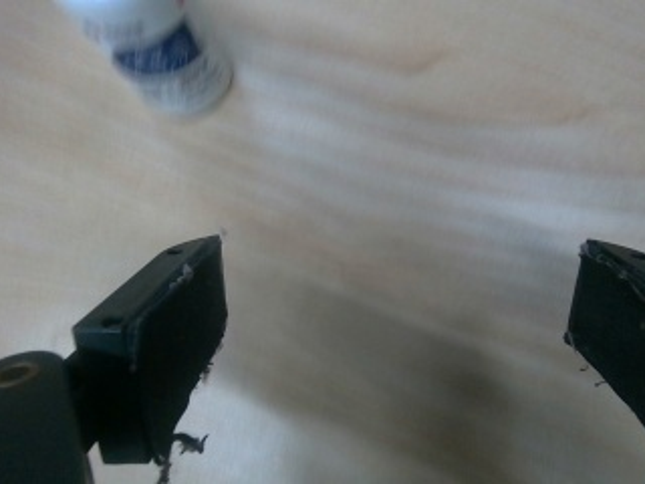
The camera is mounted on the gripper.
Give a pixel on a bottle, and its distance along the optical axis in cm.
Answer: (154, 45), 11 centimetres
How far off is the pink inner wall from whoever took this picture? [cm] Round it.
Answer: pink inner wall not visible
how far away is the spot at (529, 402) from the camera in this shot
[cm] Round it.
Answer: about 12 centimetres
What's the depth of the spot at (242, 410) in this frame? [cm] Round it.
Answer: about 12 centimetres
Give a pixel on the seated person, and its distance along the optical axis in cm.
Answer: no seated person in this image
